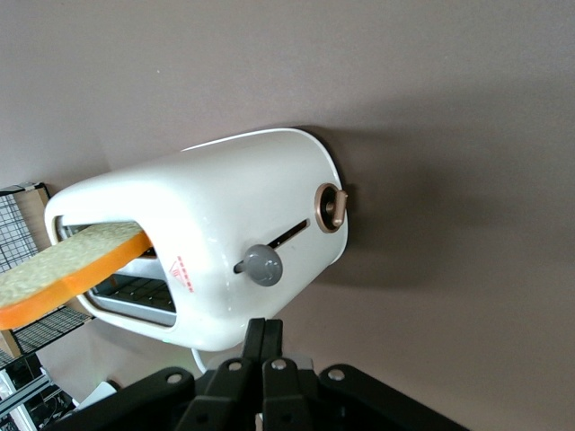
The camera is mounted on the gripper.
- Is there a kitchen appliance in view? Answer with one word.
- Yes
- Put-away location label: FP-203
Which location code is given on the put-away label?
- The put-away location code is FP-203.
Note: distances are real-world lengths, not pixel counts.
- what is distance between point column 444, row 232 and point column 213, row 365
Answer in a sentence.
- The vector from point column 444, row 232 to point column 213, row 365 has a length of 8.6 inches.
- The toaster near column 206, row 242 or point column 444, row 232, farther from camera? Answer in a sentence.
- Comparing point column 444, row 232 and the toaster near column 206, row 242, the more distant object is point column 444, row 232.
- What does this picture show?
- A white toaster with a sponge-like slice of bread, edged in orange, sticking out of its slot sits on a plain grey-brown surface, with a black gripper at the bottom edge.
